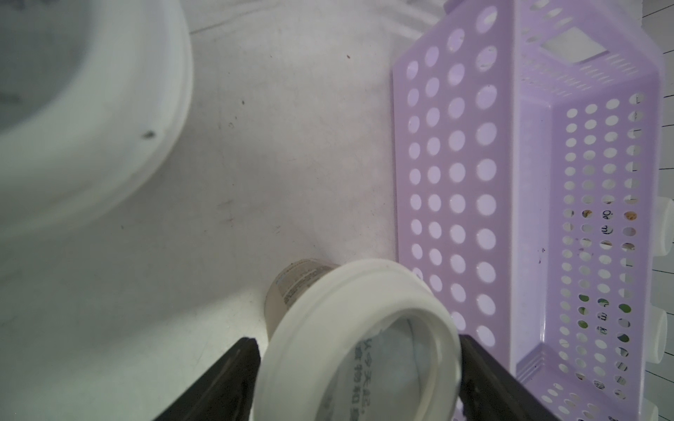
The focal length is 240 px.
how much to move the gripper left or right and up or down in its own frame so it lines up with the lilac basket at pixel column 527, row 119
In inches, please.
right by 7.3 inches; up by 2.3 inches
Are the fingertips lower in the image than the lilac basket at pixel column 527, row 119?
yes
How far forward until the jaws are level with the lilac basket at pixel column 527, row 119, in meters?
approx. 0.196 meters
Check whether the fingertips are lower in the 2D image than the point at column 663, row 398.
no
